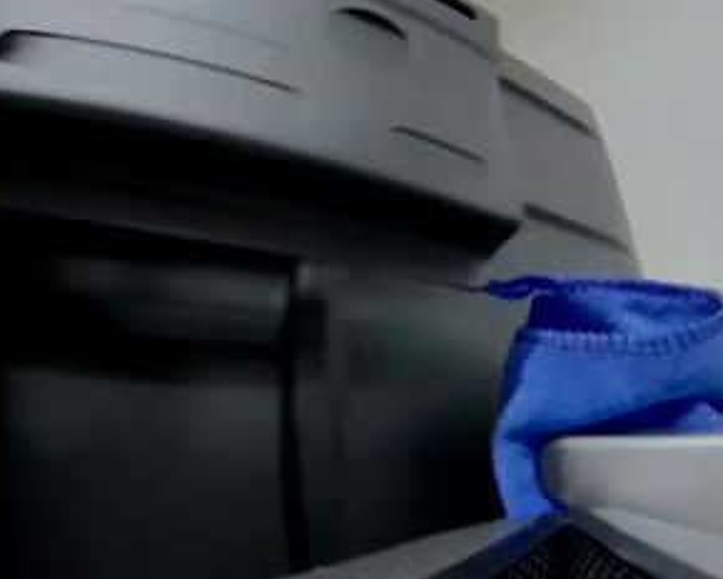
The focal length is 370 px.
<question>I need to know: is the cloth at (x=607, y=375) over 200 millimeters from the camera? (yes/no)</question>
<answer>no</answer>
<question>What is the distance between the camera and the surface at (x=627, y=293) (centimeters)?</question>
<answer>10 centimeters</answer>
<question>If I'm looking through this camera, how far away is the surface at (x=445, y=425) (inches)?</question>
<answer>6 inches</answer>
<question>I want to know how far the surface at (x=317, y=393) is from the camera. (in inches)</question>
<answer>6 inches</answer>
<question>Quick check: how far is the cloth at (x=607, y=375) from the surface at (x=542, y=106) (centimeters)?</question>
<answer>31 centimeters</answer>
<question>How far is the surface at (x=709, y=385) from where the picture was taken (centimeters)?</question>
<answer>8 centimeters</answer>
